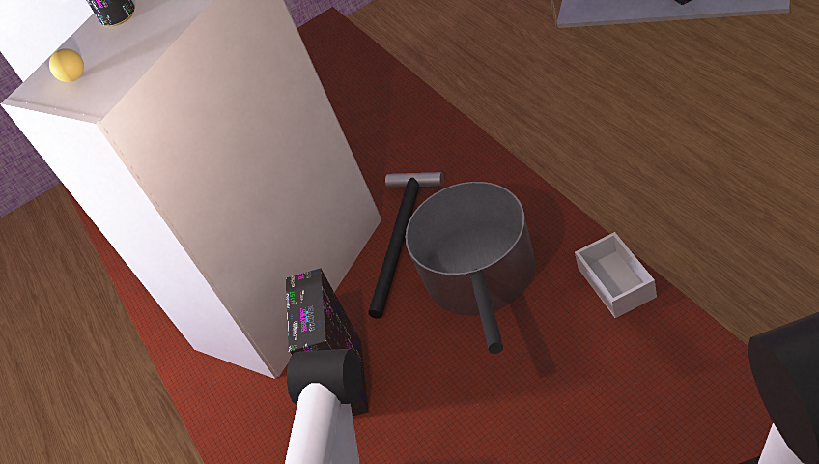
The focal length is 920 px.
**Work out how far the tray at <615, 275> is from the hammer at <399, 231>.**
0.40 meters.

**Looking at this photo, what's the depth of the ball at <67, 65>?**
1.18 meters.

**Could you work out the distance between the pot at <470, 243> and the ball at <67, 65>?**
0.74 meters.

